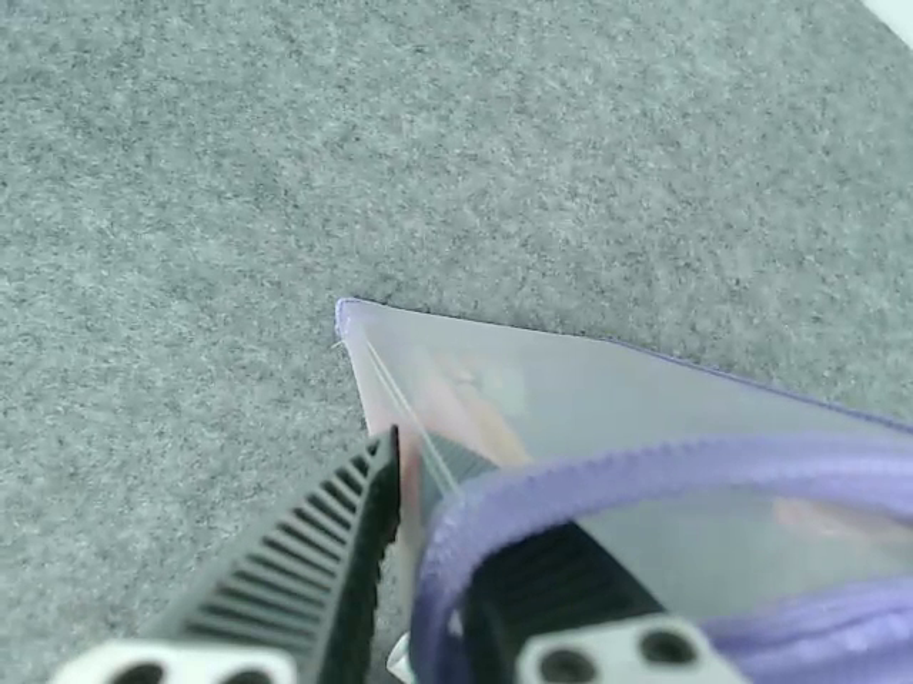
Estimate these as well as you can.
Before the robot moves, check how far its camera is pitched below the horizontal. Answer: 73 deg
